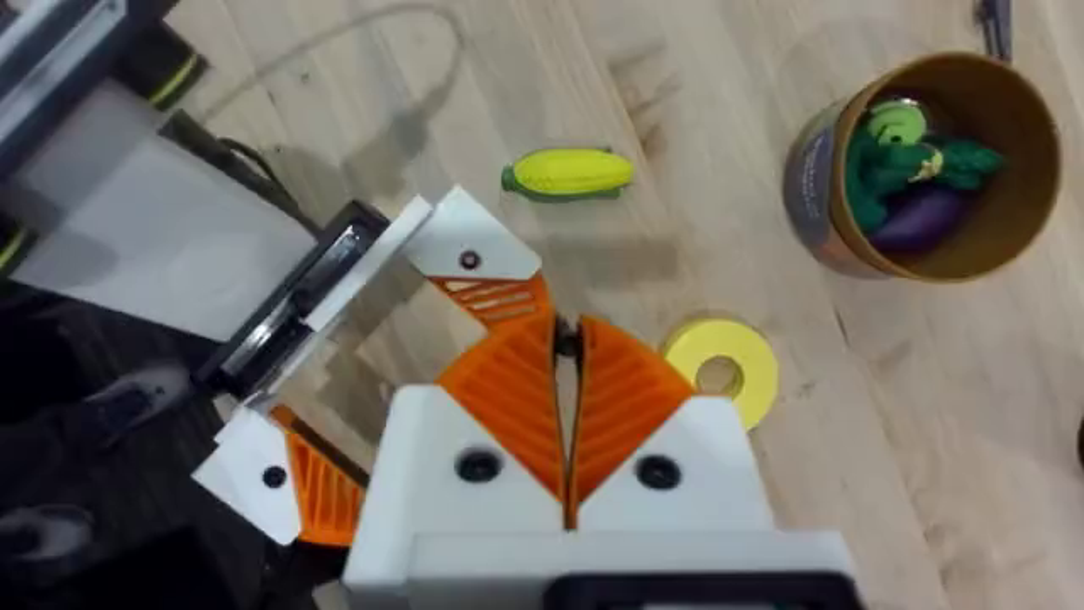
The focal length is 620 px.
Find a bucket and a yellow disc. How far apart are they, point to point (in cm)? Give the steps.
Bucket: pixel (984, 102), depth: about 39.2 cm
Yellow disc: pixel (713, 338), depth: about 45.1 cm
Difference in the image plane: about 21.9 cm
Depth difference = 45.1 - 39.2 = 5.9 cm
Total distance = sqrt(difference in the image plane^2 + depth difference^2) = sqrt(21.9^2 + 5.9^2) = 22.7 cm
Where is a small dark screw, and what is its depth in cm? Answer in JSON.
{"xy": [273, 475], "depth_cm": 27.4}
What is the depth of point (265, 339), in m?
0.256
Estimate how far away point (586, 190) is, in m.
0.426
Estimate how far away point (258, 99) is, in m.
0.430
